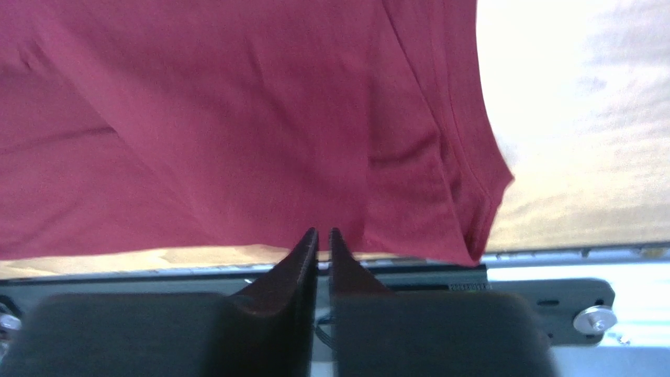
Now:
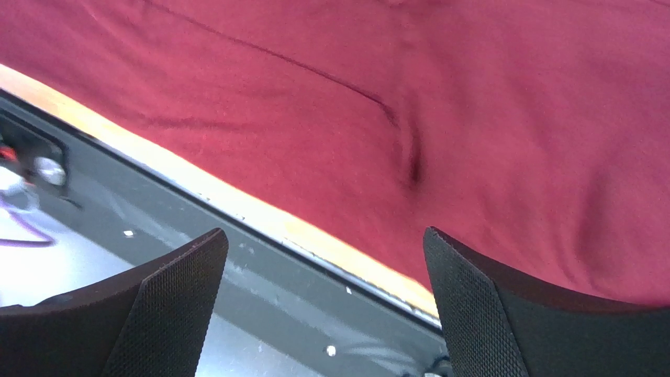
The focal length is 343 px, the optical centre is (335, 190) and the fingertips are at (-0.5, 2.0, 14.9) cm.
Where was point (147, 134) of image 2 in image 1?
[27, 254]
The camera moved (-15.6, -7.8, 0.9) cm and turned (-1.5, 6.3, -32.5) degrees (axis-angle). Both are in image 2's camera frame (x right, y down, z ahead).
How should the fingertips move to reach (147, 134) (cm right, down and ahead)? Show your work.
Same point in image 1: (27, 254)
Lens distortion: small
Without the rotation = (27, 254) rotated by (1.5, -6.3, 32.5) degrees = (-30, 45)
Parallax in x = -30 - 147 = -177 px
Pixels from centre = -30 - 335 = -365 px
Depth = (focal length * move right - pixels from centre * move ahead) / parallax = (343 * (-15.6) - (-365) * 0.9) / (-177) = (-5350.8 - (-328.5)) / (-177) = -5022.3 / (-177) = 28.4 cm
Right of the camera ≈ -15.8 cm
Down from the camera ≈ -4.6 cm
Offset = (right, down, depth) - fingertips = (-15.8, -4.6, 28.4) - (-0.5, 2.0, 14.9) = (-15.3, -6.6, 13.5) cm
Between the fingers? no
